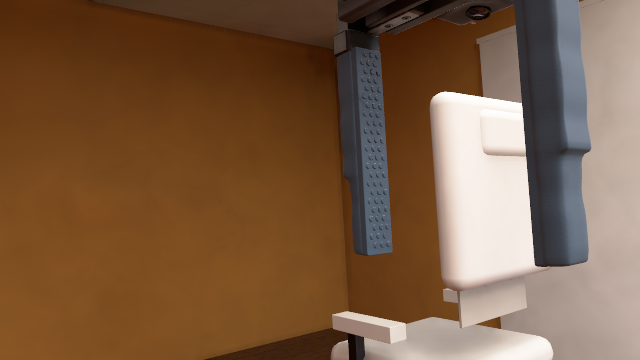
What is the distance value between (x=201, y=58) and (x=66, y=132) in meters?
1.20

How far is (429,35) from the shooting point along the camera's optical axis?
385.8 centimetres

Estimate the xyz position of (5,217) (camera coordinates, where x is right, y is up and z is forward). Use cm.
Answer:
(-198.0, -23.6, 305.5)

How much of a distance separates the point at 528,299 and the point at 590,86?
138.5cm

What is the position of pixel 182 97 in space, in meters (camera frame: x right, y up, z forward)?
(-1.085, 0.651, 3.828)

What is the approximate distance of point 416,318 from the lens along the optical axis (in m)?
3.99

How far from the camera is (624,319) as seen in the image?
271.5 cm

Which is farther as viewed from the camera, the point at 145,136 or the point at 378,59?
the point at 145,136

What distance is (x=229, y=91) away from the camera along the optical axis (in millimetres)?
4084

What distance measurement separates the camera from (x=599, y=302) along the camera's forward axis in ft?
9.25

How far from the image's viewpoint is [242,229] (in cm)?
405.3

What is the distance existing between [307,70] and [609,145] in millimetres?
2686

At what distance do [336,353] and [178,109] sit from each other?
2.65m

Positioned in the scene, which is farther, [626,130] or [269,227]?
[269,227]

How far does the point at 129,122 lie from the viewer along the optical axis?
356.4cm

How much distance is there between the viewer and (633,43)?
2.67 m

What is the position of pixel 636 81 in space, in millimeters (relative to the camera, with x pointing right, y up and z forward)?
(1733, 539, 2657)

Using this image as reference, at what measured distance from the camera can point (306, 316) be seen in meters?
4.37

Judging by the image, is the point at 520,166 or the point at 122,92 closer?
the point at 520,166

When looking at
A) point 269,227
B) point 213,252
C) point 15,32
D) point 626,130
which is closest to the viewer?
point 626,130

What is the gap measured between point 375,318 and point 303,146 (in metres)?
3.03

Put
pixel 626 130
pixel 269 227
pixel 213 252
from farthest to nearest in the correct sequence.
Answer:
1. pixel 269 227
2. pixel 213 252
3. pixel 626 130

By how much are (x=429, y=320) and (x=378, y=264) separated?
2.34 m
